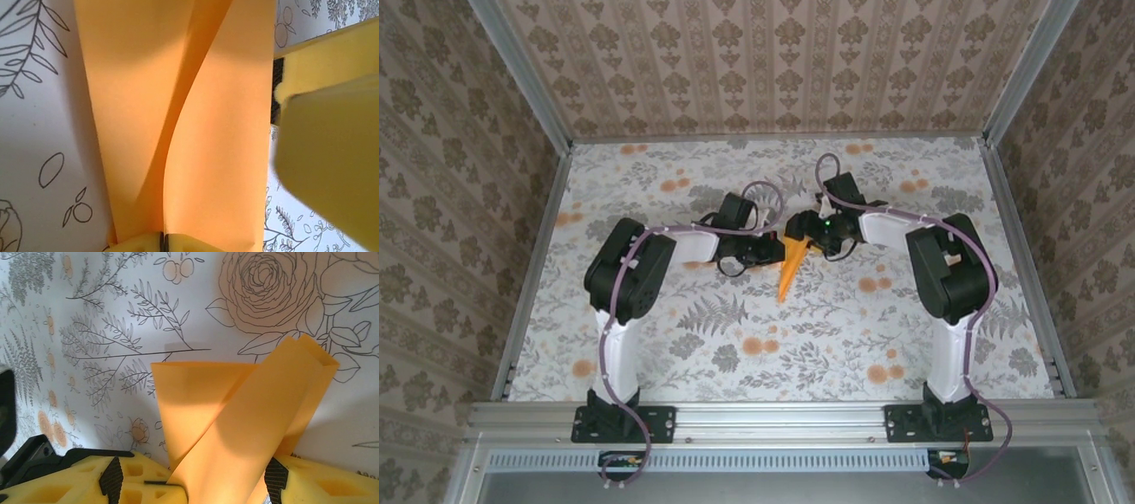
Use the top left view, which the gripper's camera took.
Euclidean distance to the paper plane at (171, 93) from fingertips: 1.7 inches
